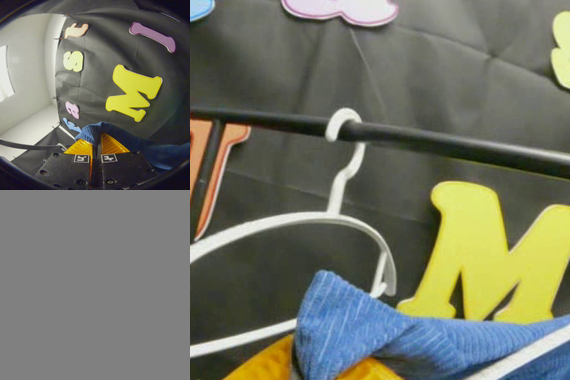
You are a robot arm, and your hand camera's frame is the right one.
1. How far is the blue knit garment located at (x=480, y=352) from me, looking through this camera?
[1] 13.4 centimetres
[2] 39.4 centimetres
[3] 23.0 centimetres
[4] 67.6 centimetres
[1] 13.4 centimetres
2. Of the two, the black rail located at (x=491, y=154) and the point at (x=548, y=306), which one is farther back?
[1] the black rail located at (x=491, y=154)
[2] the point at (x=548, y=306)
[2] the point at (x=548, y=306)
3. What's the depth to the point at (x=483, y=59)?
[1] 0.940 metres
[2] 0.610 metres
[2] 0.610 metres
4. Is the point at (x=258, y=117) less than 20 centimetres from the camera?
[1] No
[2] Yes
[1] No
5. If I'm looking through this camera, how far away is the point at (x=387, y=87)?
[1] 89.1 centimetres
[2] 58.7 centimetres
[2] 58.7 centimetres
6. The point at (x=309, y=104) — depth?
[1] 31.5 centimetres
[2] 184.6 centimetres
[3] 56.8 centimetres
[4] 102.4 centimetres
[3] 56.8 centimetres
